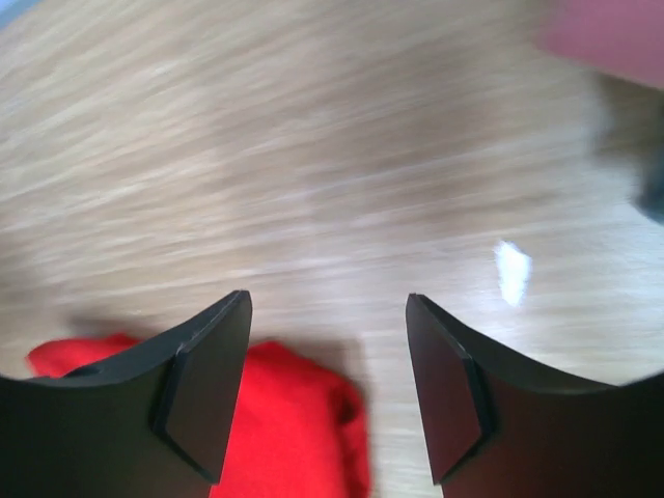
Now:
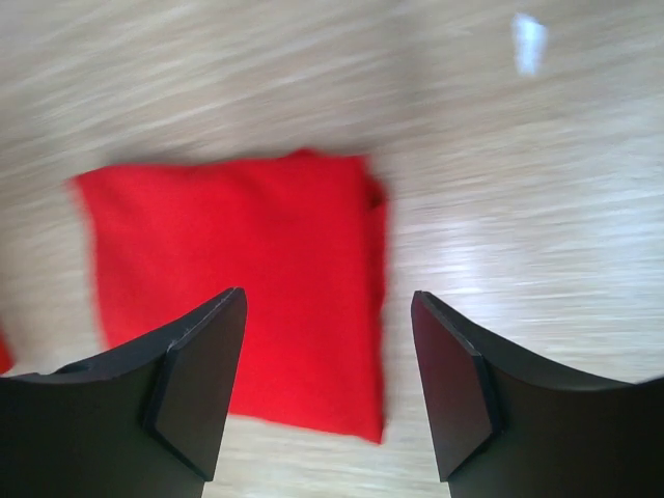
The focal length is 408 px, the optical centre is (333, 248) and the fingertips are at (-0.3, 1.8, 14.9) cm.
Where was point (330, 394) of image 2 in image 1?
out of view
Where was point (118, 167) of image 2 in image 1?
[74, 340]
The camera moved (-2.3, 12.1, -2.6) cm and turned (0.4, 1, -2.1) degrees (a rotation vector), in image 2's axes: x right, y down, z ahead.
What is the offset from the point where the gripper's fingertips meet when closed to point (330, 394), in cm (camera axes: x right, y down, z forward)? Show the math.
Match in image 1: out of view, so can't triangulate
Estimated depth ≈ 30.0 cm
Right of the camera = (x - centre x) * depth / focal length = (330 - 333) * 30.0 / 408 = -0.2 cm
Down from the camera = (y - centre y) * depth / focal length = (394 - 248) * 30.0 / 408 = 10.7 cm
Offset = (right, down, depth) - fingertips = (-0.2, 10.7, 30.0) - (-0.3, 1.8, 14.9) = (0.1, 8.9, 15.1) cm
Between the fingers? no
